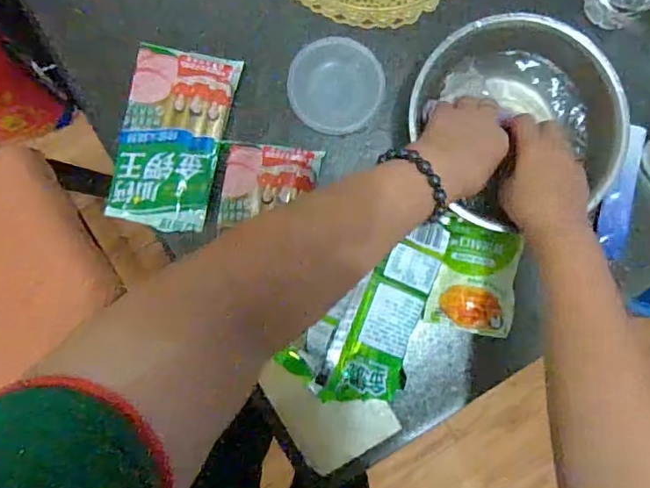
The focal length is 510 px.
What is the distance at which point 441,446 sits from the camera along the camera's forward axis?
1.300 meters

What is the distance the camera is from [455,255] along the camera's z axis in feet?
1.716

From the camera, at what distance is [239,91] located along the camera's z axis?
53.4 cm

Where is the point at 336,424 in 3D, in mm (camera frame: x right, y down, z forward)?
(14, 188, 540)

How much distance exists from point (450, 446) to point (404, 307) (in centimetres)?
96.6

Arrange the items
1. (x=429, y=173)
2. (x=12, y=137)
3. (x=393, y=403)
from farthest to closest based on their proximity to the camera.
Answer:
(x=12, y=137), (x=393, y=403), (x=429, y=173)

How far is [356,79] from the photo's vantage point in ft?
1.684

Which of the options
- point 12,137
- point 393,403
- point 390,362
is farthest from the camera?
point 12,137

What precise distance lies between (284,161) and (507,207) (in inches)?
8.73

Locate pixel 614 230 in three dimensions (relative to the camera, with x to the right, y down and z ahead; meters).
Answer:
(0.310, -0.014, 0.516)

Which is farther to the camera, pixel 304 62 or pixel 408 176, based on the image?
pixel 304 62

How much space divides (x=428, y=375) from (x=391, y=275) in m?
0.123

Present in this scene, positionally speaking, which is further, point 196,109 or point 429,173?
point 196,109

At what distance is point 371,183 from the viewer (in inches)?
14.54

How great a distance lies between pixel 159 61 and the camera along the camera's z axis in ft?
1.687

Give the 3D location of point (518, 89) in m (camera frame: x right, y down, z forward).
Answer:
(0.202, -0.162, 0.504)

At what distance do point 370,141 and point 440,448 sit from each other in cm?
102.4

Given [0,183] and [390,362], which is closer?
[390,362]

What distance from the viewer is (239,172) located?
1.684 ft

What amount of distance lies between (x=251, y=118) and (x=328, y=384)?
284 millimetres

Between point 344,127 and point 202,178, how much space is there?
0.506 ft

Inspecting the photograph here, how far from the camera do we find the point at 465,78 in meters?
0.504

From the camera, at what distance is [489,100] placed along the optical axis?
48.0cm
